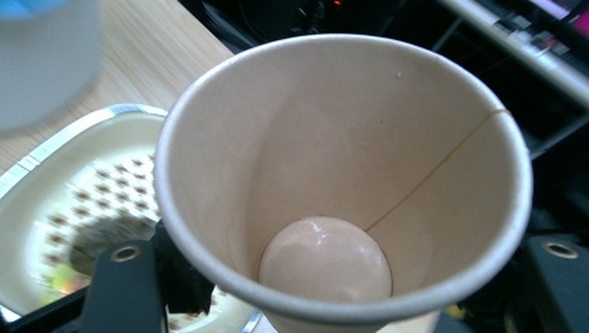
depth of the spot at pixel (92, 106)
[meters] 0.337 m
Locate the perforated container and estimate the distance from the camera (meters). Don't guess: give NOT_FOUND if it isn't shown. (75, 208), 0.171 m
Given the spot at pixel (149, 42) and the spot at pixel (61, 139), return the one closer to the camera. the spot at pixel (61, 139)
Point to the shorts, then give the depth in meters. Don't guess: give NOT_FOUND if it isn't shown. NOT_FOUND
